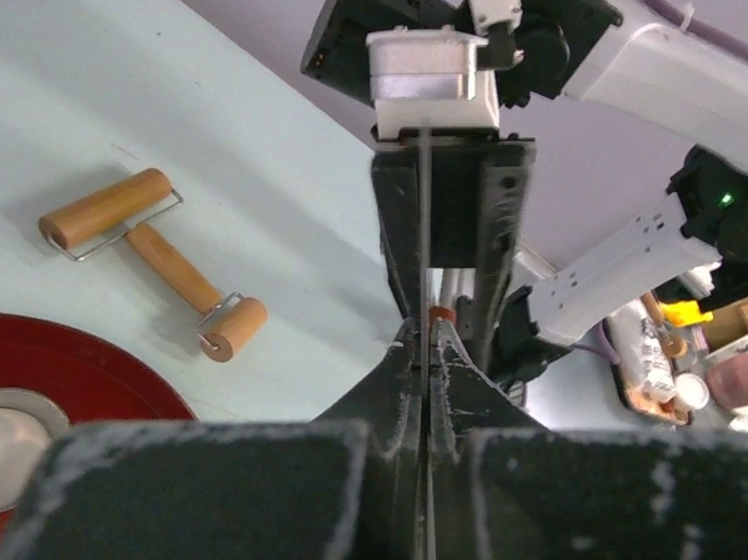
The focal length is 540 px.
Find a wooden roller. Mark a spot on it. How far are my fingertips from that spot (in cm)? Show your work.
Where the fingertips would meet: pixel (429, 330), depth ≈ 14.9 cm
Wooden roller: pixel (94, 213), depth ≈ 41.8 cm
Forward = object depth - fingertip depth = 41.8 - 14.9 = 26.9 cm
Right of the fingertips ≈ -26.5 cm
Down from the fingertips ≈ -5.6 cm
Total distance = √(forward² + right² + down²) = √(26.9² + (-26.5)² + (-5.6)²) = 38.2 cm
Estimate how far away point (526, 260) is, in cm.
91.4
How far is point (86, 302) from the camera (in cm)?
41.2
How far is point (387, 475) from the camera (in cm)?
4.5
